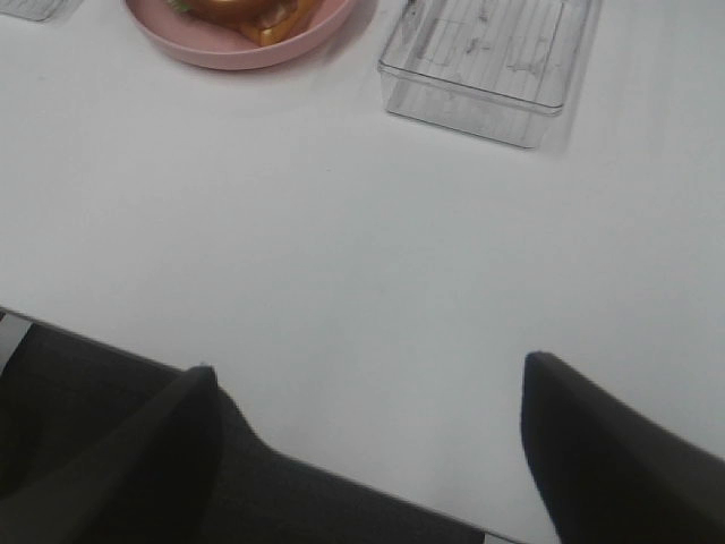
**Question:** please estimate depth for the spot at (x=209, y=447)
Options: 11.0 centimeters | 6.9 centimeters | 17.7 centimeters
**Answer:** 11.0 centimeters

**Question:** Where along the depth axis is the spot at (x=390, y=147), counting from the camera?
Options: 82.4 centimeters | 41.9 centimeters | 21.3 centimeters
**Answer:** 41.9 centimeters

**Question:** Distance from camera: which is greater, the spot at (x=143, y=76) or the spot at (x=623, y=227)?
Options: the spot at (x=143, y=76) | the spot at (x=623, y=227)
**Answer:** the spot at (x=143, y=76)

